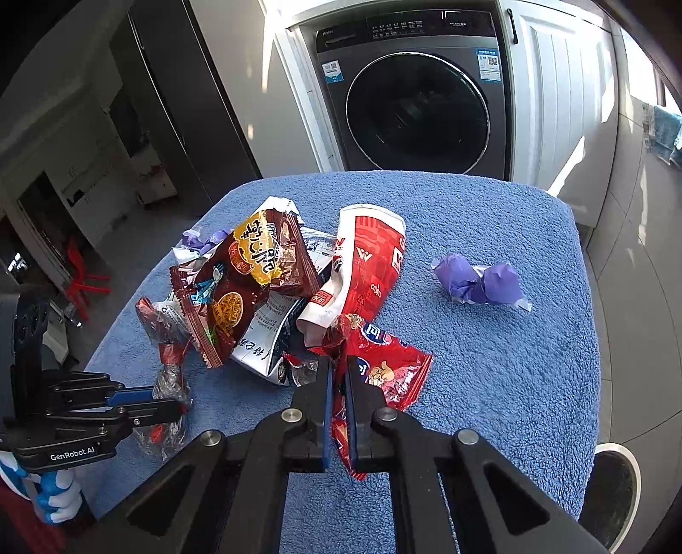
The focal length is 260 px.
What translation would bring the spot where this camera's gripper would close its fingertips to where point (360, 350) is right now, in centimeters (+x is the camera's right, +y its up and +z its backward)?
(1.1, 0.9, -0.2)

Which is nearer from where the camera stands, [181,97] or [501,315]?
[501,315]

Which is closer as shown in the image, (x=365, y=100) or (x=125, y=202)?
(x=365, y=100)

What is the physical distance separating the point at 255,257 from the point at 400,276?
12.3cm

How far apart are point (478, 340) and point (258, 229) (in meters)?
0.173

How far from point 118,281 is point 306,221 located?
2.358 meters

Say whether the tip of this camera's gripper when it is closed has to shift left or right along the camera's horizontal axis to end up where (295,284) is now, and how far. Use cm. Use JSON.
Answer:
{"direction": "left", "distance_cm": 2.8}

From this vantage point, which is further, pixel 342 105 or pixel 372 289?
pixel 342 105

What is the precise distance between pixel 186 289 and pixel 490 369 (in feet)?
0.739

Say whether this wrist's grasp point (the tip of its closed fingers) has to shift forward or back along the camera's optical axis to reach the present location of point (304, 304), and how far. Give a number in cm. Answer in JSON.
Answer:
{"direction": "forward", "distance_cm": 5.1}

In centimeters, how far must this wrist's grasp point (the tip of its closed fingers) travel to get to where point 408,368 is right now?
4.6

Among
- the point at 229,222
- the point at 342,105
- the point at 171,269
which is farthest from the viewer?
the point at 342,105

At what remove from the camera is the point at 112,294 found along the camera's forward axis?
5.318 feet

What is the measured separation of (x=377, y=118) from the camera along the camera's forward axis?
714mm

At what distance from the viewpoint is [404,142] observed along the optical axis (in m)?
0.746

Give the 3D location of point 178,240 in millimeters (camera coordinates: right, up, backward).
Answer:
(-1163, 419, -1657)

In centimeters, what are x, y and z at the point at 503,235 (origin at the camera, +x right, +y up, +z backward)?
(16.6, 6.1, -21.7)

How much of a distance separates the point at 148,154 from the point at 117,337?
3.051 m

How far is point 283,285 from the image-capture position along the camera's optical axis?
16.5 cm

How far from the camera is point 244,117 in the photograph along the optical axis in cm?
83.8

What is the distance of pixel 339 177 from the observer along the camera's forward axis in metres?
0.380

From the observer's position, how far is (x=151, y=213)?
2.479m

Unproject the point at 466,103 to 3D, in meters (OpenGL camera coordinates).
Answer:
(0.380, 0.564, -0.537)

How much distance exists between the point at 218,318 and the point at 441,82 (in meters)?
0.824

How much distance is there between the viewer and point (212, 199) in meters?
1.465

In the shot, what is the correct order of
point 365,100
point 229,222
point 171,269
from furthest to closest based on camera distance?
point 365,100, point 229,222, point 171,269

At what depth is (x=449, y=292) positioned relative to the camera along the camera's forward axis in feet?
0.621
